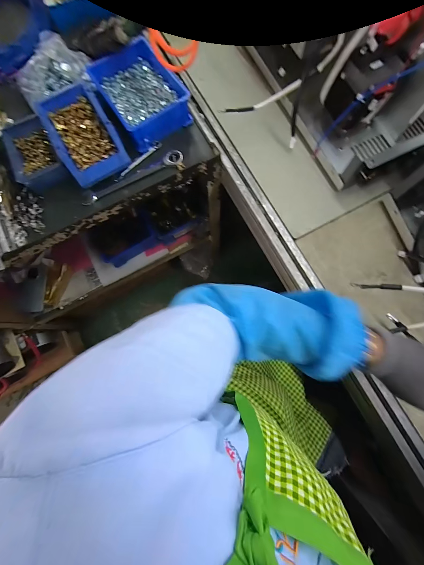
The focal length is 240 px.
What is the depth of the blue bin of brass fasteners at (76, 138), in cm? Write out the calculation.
Endpoints: (59, 92), (105, 179)
Physical span ≈ 20.3 cm
Apparent span = √((105 - 59)² + (179 - 92)²) = 98 px
Distance = focal length · physical span / apparent span = 240 · 20.3 / 98 = 49.7 cm
